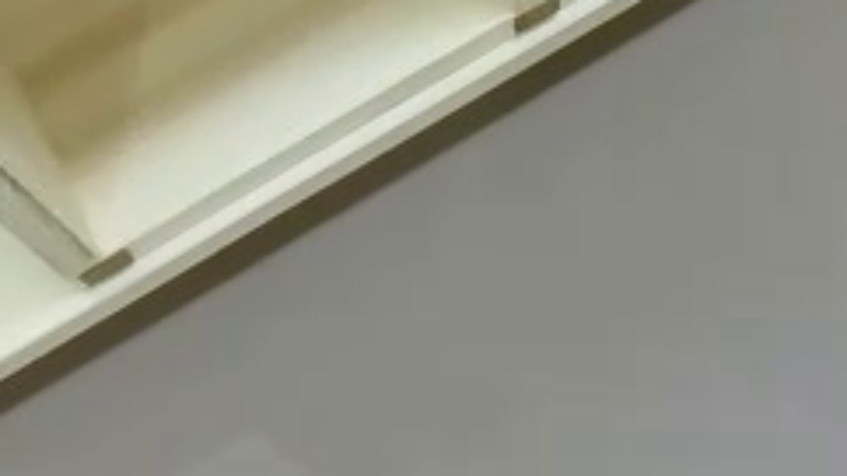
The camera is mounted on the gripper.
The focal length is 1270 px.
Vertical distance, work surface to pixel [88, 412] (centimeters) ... 0.0
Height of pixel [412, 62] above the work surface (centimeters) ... 6.8
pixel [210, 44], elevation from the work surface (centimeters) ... 6.6
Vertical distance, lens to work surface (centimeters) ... 48.7
